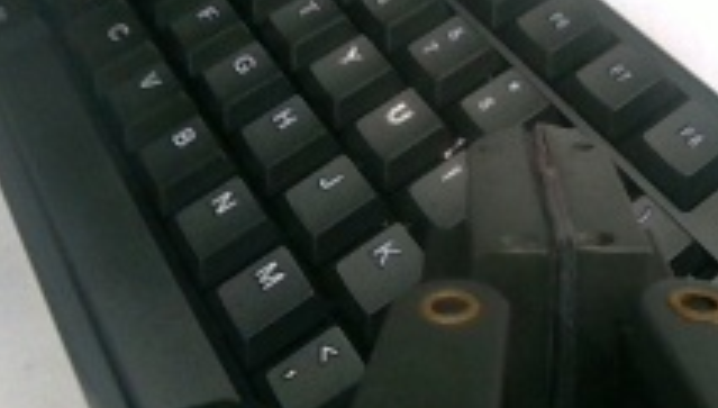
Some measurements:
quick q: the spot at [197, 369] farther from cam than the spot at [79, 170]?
No.

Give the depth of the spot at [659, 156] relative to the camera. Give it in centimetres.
By my estimate, the spot at [659, 156] is 12.9 cm from the camera.

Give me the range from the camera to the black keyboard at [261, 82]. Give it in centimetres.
The z-distance from the camera to the black keyboard at [261, 82] is 15.7 cm.

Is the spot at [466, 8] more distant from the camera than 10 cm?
Yes.

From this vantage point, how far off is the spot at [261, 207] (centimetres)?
The estimated depth of the spot at [261, 207] from the camera is 14.5 cm.

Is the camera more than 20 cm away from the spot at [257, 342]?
No.

